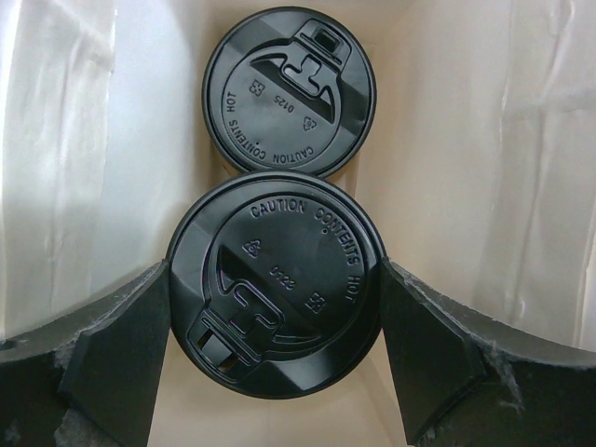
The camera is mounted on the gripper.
Relative to the camera, the spot at pixel 267,73 sits at a depth of 18.6 centimeters.
The estimated depth of the spot at pixel 254,118 from the camera is 18.5 centimeters.
The distance separating the spot at pixel 267,73 and the spot at pixel 301,262 is roughly 9.3 centimeters.
For the spot at pixel 424,286 versus the spot at pixel 261,351, the deeper object is the spot at pixel 261,351.
Of the spot at pixel 336,108 and the spot at pixel 301,262, the one in front from the camera's view is the spot at pixel 301,262.
Straight-line distance, the spot at pixel 261,351 to the spot at pixel 424,286: 6.2 centimeters.
